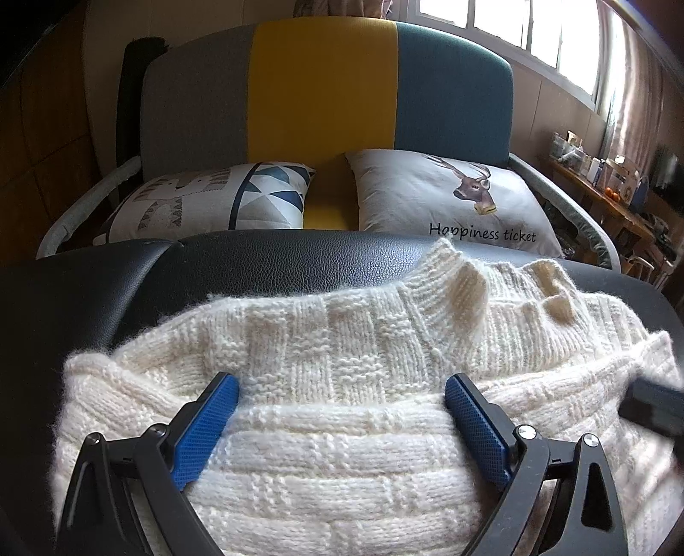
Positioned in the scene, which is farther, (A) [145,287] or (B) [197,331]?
(A) [145,287]

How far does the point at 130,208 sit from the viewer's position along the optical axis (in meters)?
0.414

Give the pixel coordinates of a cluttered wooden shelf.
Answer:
(607,188)

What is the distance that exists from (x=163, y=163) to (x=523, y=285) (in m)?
0.865

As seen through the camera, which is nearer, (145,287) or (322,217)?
(145,287)

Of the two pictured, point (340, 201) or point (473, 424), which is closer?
point (473, 424)

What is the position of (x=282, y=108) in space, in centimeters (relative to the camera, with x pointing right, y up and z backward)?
(-14.4, 47.5, -51.6)

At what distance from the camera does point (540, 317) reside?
13.2 cm

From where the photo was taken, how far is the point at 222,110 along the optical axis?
504 millimetres

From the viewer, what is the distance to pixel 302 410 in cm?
9.6

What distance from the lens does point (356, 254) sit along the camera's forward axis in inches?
7.70

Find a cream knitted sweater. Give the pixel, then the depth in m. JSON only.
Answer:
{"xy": [342, 364], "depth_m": 0.114}

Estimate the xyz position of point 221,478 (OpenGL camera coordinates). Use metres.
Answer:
(-0.041, -0.062, -0.068)

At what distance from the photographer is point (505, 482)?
4.9cm

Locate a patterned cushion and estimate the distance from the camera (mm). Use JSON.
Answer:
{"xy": [214, 201], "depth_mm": 422}

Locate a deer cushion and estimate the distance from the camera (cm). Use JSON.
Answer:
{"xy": [453, 201], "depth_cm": 45.9}

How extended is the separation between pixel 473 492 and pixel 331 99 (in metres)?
0.714

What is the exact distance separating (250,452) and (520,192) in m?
0.697

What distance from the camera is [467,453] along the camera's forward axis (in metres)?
0.077

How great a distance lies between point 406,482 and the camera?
73mm

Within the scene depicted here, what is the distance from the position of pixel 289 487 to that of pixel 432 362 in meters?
0.083
